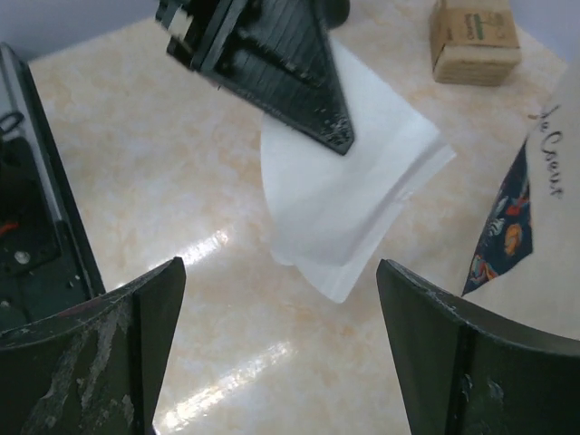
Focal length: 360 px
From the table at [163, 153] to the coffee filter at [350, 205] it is 14 in.
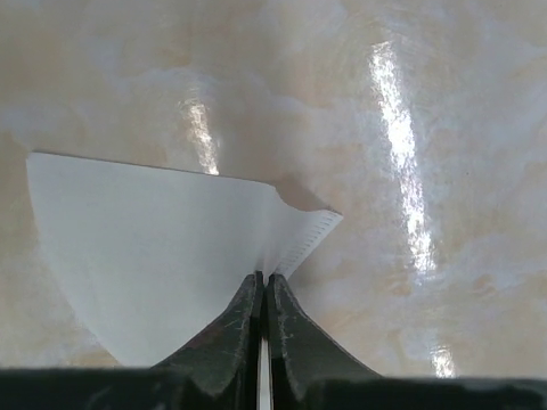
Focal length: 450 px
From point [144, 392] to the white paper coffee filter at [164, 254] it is 5 in.
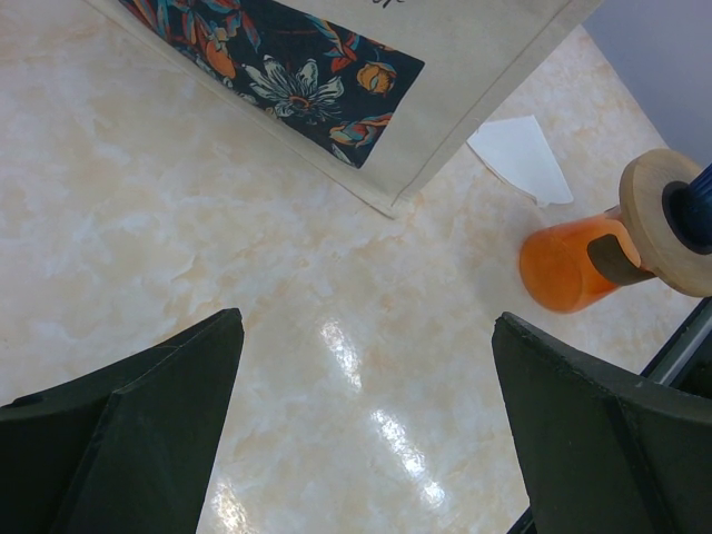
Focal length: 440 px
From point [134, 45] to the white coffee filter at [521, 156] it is 16 in.
